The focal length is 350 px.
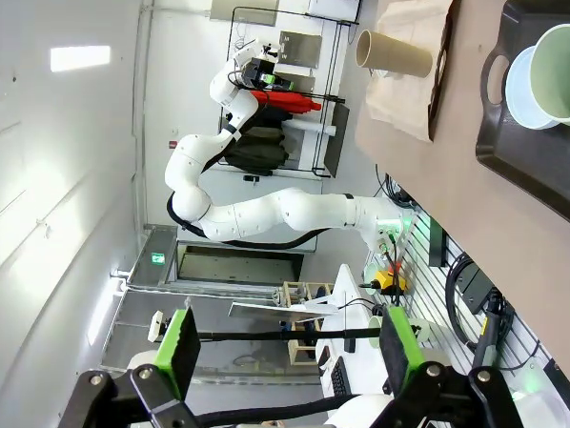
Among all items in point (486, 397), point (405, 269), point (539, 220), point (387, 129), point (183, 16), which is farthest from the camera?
point (183, 16)

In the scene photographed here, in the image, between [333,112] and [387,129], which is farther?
[333,112]

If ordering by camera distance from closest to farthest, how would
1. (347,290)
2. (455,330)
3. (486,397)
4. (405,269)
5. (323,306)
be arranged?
(486,397), (455,330), (405,269), (323,306), (347,290)

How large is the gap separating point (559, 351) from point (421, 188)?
1.546ft

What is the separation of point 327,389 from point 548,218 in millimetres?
1307

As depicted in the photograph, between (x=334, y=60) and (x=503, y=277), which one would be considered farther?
(x=334, y=60)

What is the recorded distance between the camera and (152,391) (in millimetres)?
84

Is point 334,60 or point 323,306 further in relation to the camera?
point 334,60

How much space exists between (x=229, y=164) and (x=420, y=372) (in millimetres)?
4209

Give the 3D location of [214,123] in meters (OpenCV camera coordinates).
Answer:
(-0.846, -1.100, 4.043)

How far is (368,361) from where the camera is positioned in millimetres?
1069

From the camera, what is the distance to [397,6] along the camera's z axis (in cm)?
83.1

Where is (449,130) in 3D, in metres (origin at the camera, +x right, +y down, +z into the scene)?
(0.328, -0.170, 0.627)

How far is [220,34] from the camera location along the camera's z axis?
139.87 inches

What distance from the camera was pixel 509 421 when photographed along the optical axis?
67mm

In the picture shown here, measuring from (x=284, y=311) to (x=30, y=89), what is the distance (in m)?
1.804

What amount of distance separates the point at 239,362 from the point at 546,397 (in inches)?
114.00

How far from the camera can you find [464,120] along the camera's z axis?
22.65 inches

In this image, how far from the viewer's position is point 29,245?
168.6 centimetres

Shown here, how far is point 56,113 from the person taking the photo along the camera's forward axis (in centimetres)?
184.2

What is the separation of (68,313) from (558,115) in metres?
2.873

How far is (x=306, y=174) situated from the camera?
4585 millimetres

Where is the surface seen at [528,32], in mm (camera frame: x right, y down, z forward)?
(373, -282, 384)
